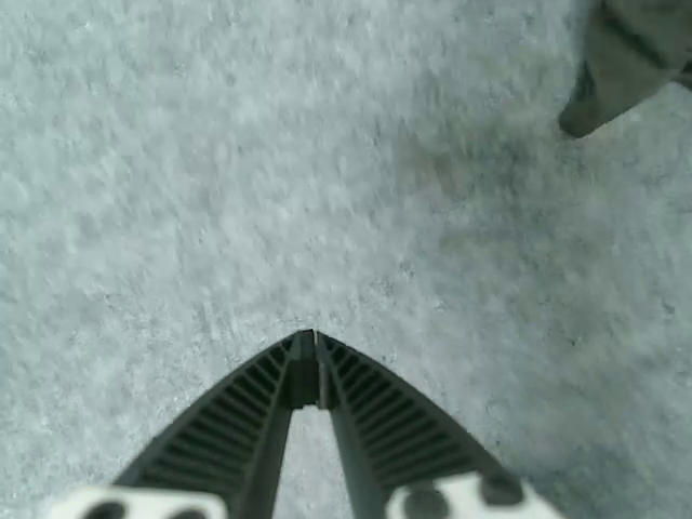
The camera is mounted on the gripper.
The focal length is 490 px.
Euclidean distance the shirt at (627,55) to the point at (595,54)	14 mm
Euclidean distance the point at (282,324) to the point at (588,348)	153 mm
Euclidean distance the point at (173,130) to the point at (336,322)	135 mm
